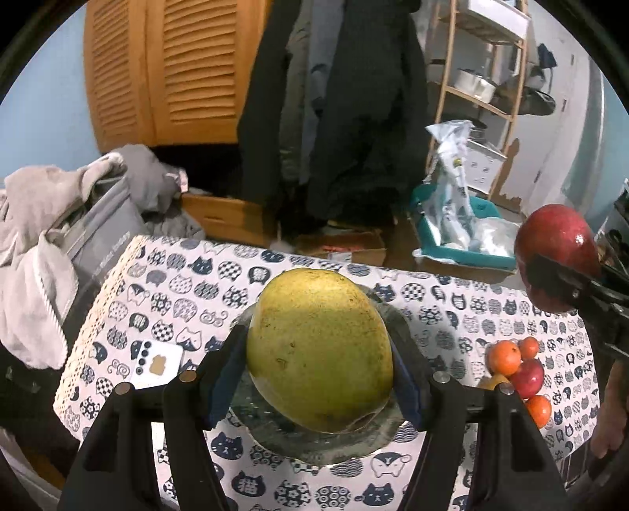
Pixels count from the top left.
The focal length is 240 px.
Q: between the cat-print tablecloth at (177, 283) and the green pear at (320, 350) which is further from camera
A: the cat-print tablecloth
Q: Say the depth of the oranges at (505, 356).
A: 27.0 centimeters
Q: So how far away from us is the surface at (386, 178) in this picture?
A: 58.7 centimeters
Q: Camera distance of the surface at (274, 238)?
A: 92.6 centimeters
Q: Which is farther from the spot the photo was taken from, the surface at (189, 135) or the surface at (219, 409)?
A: the surface at (189, 135)
